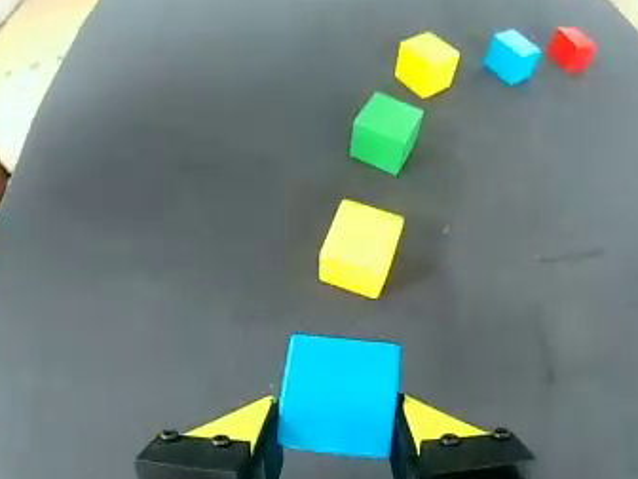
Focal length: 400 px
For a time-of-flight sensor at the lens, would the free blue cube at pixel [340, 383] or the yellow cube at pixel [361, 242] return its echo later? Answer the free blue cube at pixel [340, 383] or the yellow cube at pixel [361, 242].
the yellow cube
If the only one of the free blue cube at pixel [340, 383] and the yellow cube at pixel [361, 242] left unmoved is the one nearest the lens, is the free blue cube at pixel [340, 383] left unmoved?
yes
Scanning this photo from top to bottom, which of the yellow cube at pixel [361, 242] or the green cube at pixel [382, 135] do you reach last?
the yellow cube
